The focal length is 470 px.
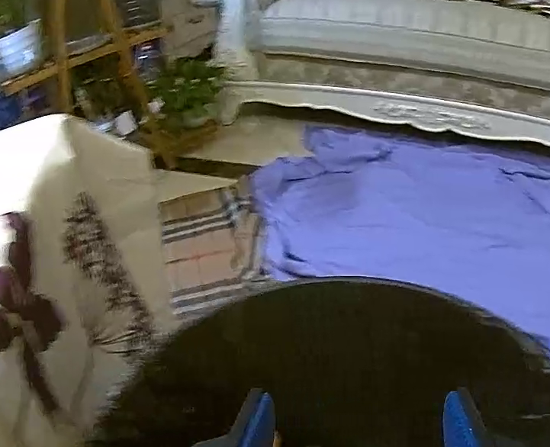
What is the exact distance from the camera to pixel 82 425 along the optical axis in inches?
10.55

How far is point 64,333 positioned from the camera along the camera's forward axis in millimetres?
298

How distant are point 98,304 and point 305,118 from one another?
1529 millimetres

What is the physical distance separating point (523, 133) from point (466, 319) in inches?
53.40

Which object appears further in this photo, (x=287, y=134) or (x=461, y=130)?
(x=287, y=134)

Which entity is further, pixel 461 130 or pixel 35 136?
pixel 461 130

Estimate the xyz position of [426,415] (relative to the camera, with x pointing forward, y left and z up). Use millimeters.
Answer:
(287, -100, -129)

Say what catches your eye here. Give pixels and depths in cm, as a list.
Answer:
- purple cloth (435, 219): 120.9 cm

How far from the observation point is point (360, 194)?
4.384 feet

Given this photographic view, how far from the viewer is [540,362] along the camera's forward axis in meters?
0.216

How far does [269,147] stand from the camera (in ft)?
5.407

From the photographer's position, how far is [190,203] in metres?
1.418

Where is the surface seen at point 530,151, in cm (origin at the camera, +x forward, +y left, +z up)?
(143.9, -86.2, 27.2)

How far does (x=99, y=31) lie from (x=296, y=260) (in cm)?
95.4

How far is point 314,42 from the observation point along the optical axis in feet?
4.930

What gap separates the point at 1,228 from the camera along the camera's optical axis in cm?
25.9

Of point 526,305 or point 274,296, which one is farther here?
point 526,305

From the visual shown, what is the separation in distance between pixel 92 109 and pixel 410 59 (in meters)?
1.038
